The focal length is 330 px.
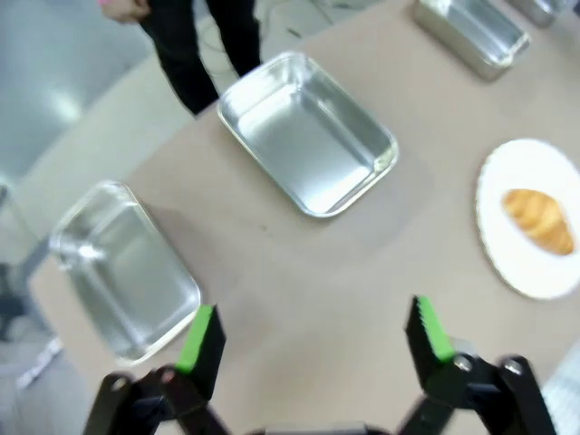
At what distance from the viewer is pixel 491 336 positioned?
1.121 ft

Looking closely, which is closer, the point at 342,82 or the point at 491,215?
the point at 491,215

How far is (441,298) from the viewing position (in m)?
0.353

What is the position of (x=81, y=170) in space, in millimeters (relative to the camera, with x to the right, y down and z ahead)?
(-1013, -250, 1359)

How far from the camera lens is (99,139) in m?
1.386

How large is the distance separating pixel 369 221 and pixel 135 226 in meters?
0.284

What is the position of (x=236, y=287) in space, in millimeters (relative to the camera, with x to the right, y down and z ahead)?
(-60, 73, 361)

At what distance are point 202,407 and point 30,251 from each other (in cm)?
177.0

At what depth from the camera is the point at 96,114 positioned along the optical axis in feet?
4.633

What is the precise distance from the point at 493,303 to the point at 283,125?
34.4 cm

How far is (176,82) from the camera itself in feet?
3.377

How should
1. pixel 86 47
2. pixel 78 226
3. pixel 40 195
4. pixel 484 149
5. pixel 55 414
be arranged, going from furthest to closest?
pixel 86 47
pixel 40 195
pixel 55 414
pixel 484 149
pixel 78 226

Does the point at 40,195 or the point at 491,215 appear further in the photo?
the point at 40,195

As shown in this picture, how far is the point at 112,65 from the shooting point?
1469mm

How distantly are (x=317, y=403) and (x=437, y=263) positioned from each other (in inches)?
8.44

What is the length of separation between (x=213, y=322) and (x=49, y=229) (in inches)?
64.83

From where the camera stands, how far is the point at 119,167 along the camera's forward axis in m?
1.357

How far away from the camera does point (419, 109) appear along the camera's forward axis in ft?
1.307

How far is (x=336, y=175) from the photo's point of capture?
14.76 inches

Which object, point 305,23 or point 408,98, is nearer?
point 408,98

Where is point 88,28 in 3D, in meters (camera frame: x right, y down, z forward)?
(-1.285, -1.235, 1.548)

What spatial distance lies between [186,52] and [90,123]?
0.886 metres

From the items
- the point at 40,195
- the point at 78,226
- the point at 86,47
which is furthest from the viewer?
the point at 86,47
